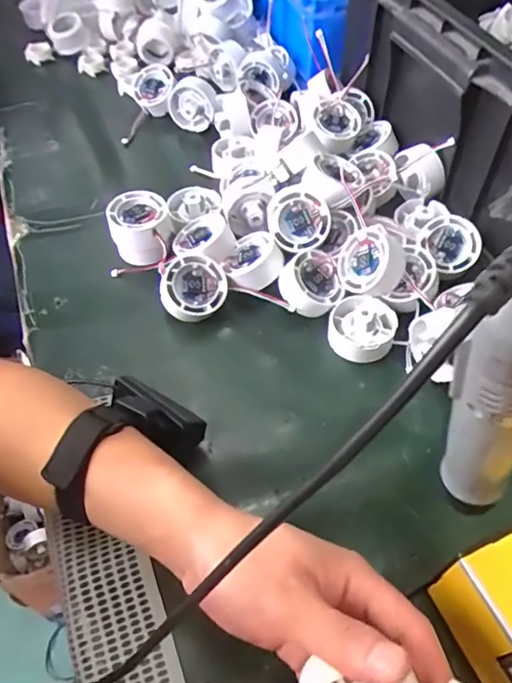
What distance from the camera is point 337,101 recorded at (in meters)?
0.57

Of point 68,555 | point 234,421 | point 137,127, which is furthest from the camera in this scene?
point 137,127

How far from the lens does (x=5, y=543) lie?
0.93m

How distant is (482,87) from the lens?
17.06 inches

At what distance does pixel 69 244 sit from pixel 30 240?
4.0cm

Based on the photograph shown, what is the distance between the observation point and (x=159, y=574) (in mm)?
302

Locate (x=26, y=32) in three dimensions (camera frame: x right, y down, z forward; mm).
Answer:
(-326, -440, 765)

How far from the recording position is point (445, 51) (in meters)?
0.46

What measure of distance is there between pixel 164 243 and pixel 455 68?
28.6cm

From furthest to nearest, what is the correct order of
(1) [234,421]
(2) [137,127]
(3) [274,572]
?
(2) [137,127]
(1) [234,421]
(3) [274,572]

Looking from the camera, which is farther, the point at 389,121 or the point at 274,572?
the point at 389,121

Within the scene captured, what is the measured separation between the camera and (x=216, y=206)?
0.53m

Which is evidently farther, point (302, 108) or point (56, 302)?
point (302, 108)

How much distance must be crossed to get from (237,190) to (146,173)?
216 millimetres

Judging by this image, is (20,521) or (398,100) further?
(20,521)

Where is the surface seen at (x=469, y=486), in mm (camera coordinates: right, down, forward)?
(107, 72, 269)

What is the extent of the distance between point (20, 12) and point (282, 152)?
1.687ft

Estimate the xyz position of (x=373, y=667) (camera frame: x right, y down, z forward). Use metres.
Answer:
(0.046, 0.127, 0.209)

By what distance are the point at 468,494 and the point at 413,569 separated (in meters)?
0.10

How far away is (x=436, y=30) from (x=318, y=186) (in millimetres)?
164

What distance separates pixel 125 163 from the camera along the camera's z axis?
0.66 m

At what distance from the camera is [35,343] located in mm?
456

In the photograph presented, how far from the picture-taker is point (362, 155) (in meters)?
0.55
